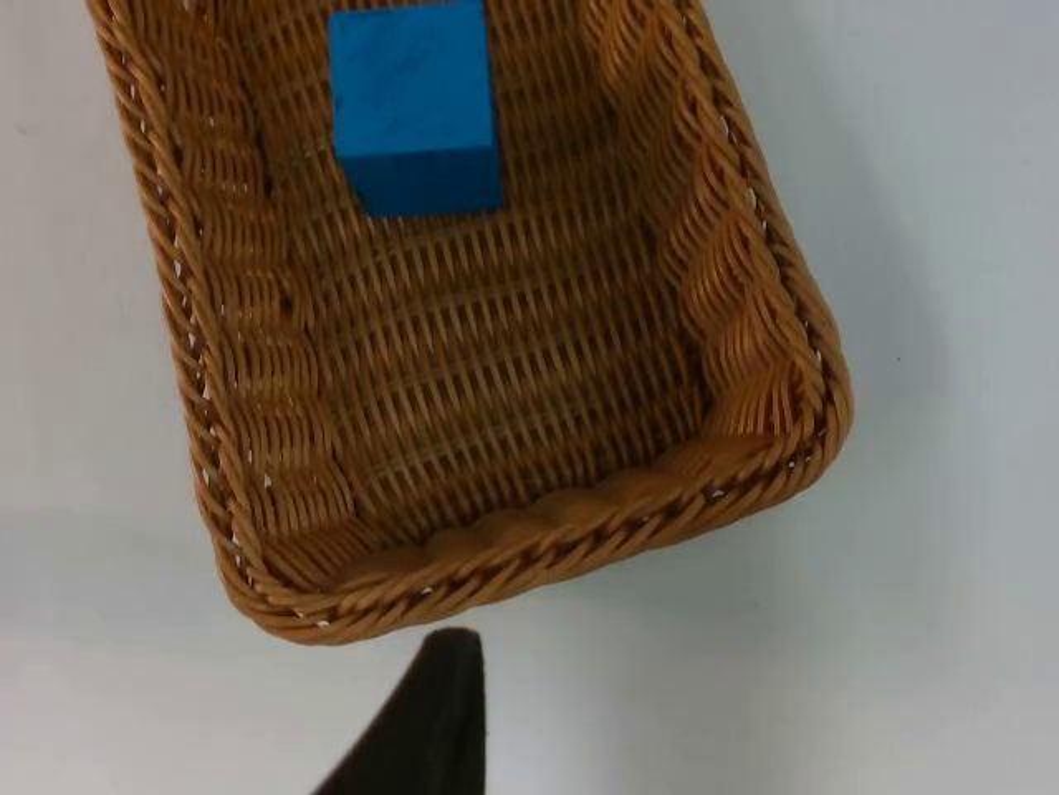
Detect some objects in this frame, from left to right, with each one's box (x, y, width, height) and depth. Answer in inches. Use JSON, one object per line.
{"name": "brown wicker basket", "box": [89, 0, 763, 643], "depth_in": 13.9}
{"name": "blue cube", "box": [329, 0, 174, 217], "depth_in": 12.4}

